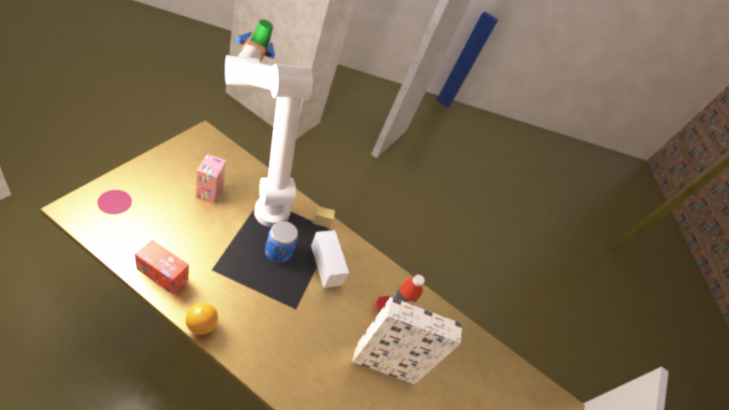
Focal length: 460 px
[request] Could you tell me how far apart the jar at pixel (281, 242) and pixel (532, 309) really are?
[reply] 1.89 m
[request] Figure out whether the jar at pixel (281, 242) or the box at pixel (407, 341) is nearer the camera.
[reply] the box
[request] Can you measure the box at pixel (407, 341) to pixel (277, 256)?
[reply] 0.48 m
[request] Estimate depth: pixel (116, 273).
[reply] 1.26 m
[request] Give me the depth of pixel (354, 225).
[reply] 2.69 m
